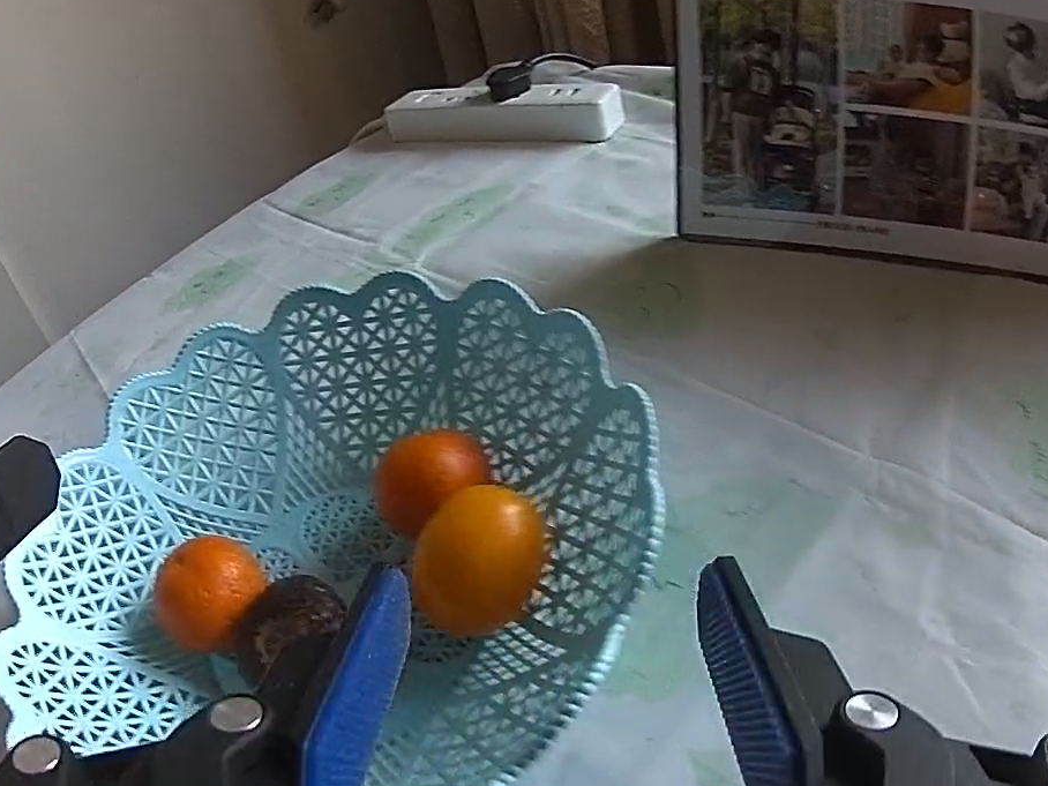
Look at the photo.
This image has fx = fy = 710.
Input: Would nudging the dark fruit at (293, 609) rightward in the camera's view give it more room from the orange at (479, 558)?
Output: no
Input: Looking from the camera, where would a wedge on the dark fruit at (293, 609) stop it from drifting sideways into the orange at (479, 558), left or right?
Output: right
